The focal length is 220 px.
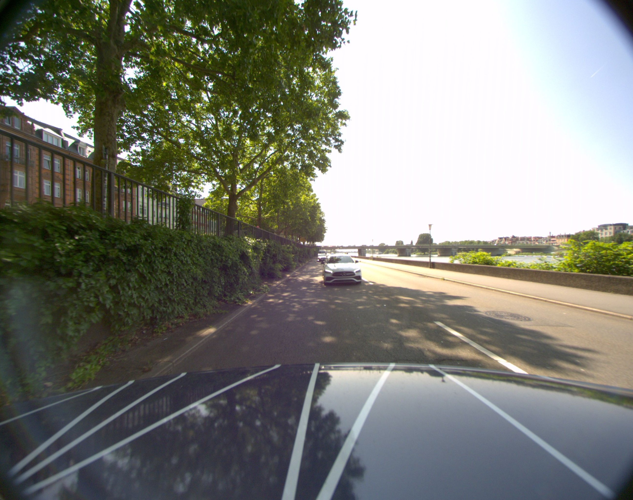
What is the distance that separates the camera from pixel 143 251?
3703 mm

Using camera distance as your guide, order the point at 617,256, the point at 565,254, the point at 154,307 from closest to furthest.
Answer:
1. the point at 154,307
2. the point at 617,256
3. the point at 565,254

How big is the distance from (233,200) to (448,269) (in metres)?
17.1

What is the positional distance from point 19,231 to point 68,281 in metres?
0.62

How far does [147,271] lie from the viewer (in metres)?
4.17

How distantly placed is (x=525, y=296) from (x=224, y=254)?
10361 millimetres

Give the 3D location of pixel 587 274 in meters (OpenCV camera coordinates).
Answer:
(11.33, 0.93, 9.33)

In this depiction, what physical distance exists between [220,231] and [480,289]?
11015 millimetres

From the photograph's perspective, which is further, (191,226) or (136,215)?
(191,226)

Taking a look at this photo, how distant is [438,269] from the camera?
1857cm

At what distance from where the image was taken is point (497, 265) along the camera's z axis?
14584 mm

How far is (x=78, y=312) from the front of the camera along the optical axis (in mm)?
2691

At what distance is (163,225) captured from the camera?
5.10 metres

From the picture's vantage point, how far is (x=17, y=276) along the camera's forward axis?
6.80 feet

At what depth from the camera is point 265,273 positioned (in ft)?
40.5

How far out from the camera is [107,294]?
313 cm

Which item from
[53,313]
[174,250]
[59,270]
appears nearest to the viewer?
[59,270]

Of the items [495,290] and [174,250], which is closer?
[174,250]

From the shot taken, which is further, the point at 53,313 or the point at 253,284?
the point at 253,284

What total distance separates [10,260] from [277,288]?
859cm

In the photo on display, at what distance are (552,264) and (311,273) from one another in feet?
46.3

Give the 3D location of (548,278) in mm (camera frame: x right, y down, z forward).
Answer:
(10015, 1130, 9668)

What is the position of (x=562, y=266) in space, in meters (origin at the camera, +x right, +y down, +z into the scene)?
(10.45, 0.60, 9.51)
